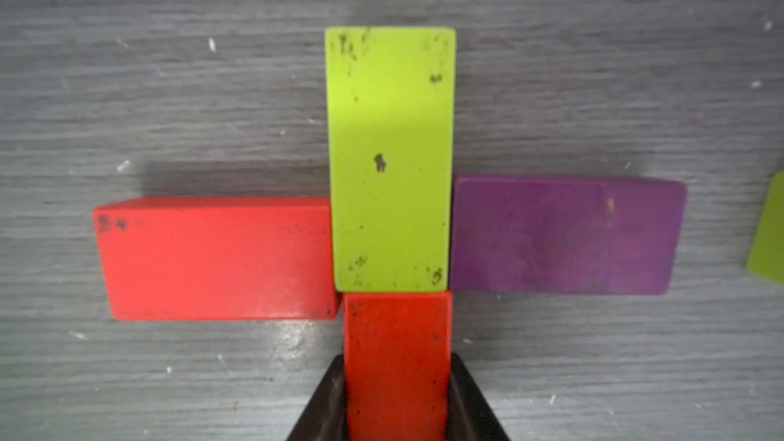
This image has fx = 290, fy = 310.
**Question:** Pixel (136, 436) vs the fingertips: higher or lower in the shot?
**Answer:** lower

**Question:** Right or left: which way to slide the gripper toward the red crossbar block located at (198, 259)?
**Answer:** left

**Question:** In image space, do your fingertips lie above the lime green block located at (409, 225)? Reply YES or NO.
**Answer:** NO

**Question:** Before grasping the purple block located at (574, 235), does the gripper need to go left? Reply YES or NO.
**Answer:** NO

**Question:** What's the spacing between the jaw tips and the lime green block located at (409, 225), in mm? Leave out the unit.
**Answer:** 52

